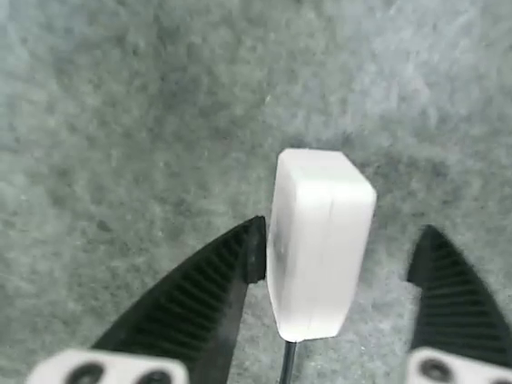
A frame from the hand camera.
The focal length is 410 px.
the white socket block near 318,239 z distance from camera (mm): 110
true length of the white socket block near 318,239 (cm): 6
